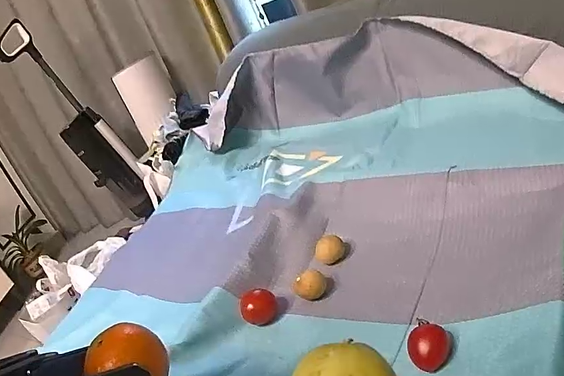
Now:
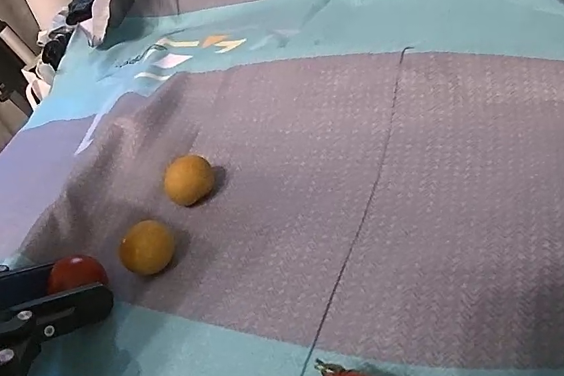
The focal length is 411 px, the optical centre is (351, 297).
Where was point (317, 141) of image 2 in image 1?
[403, 226]
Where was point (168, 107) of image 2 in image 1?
[305, 205]
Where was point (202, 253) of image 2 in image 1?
[343, 287]
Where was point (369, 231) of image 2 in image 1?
[435, 270]
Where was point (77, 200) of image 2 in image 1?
[256, 258]
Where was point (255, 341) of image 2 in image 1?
[380, 324]
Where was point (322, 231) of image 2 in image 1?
[411, 272]
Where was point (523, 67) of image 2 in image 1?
[516, 173]
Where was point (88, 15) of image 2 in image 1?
[199, 123]
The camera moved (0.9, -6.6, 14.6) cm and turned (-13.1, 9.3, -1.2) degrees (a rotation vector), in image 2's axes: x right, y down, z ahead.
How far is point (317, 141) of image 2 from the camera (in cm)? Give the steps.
Match in image 1: (403, 226)
Lens distortion: too large to triangulate
Depth by eye ≈ 19.6 cm
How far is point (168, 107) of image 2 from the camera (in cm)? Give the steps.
Match in image 1: (305, 205)
Lens distortion: too large to triangulate
Depth by eye ≈ 22.6 cm
